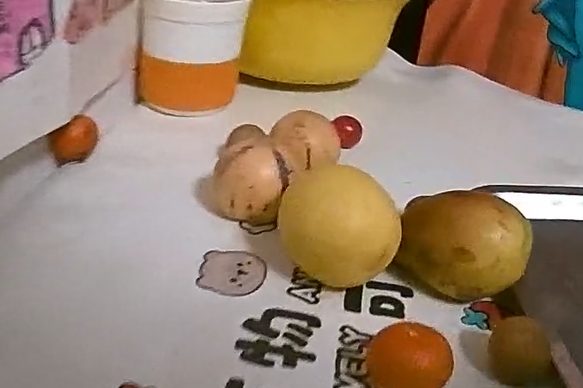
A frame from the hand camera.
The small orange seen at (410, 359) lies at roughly 23.5 centimetres from the camera.
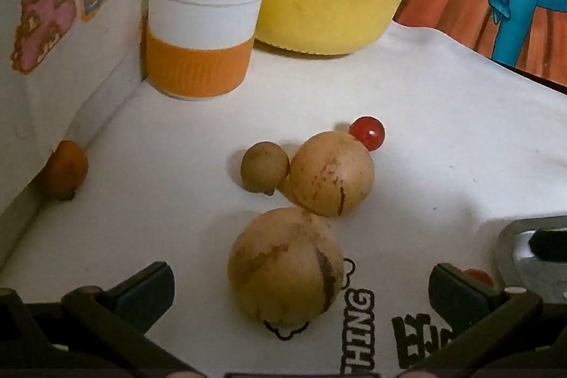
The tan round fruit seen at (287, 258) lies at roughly 14.4 centimetres from the camera.
